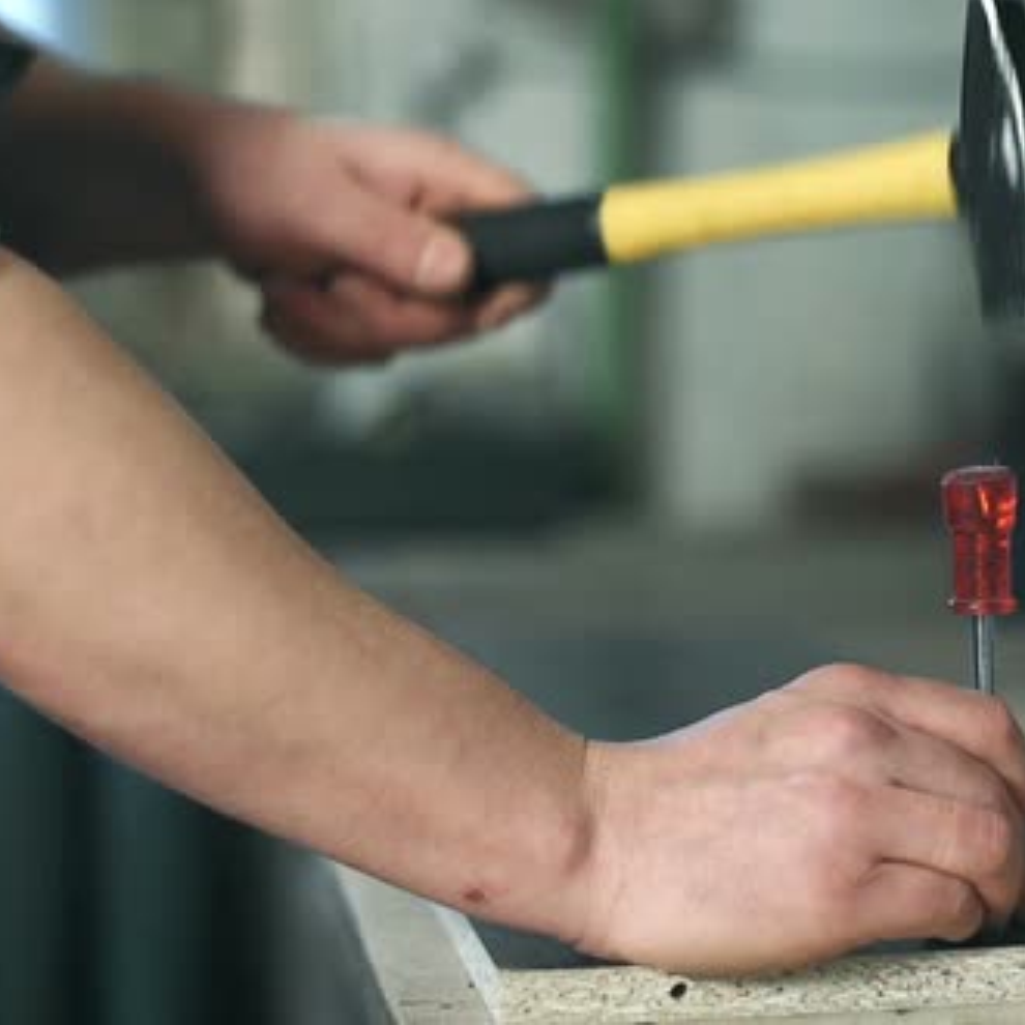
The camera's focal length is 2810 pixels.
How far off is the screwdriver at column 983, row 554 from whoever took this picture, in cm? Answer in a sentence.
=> Looking through the camera, the screwdriver at column 983, row 554 is about 69.6 centimeters away.
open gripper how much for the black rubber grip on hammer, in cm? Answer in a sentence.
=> A grasp on the black rubber grip on hammer requires a jaw opening of about 2.5 centimeters.
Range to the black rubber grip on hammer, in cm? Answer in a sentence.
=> The z-distance from the camera to the black rubber grip on hammer is 92.5 centimeters.
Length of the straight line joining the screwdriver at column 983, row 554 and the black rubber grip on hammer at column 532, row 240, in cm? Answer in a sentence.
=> Between the screwdriver at column 983, row 554 and the black rubber grip on hammer at column 532, row 240, the distance is 27.5 centimeters.
